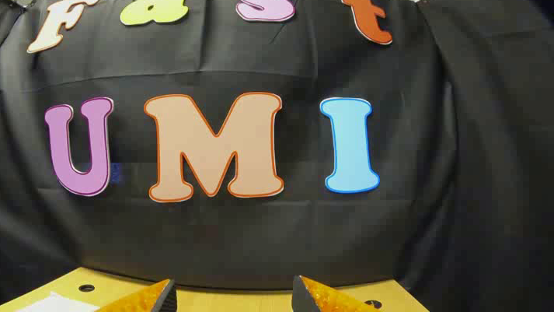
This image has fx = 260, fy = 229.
So how far away from us is the spot at pixel [94, 85] in this picture?
(1) 1.082 m
(2) 0.483 m
(3) 0.323 m
(4) 0.723 m
2

How far are the spot at pixel [94, 85] and the black cloth wall near [231, 230] from each other?
(1) 0.535 m
(2) 0.299 m
1

What's the camera depth reading for the black cloth wall near [231, 230]?
(1) 0.518 m
(2) 0.239 m
1

